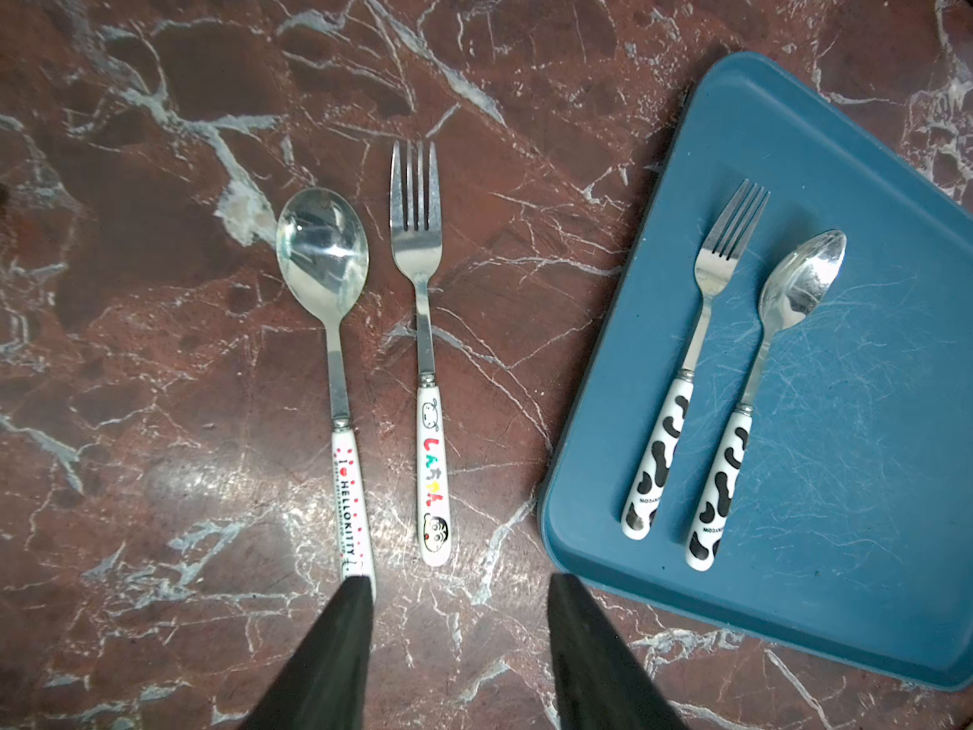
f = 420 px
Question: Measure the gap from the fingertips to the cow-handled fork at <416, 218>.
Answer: approx 14.7 cm

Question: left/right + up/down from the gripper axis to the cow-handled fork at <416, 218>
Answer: left: 2.0 cm, up: 5.3 cm

